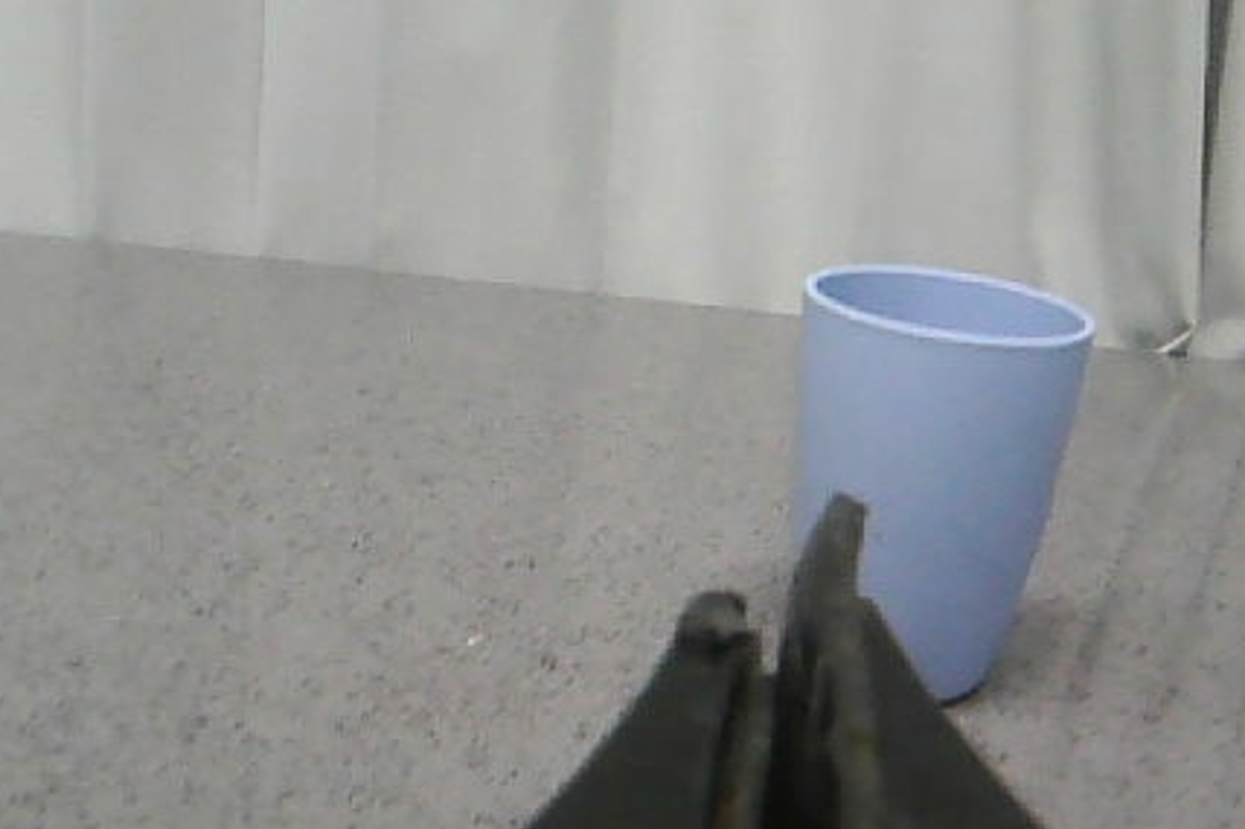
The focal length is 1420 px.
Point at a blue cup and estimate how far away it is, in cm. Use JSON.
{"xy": [941, 376], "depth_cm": 34.6}
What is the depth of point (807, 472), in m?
0.381
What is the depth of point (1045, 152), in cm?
78.6
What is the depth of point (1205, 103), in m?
0.783
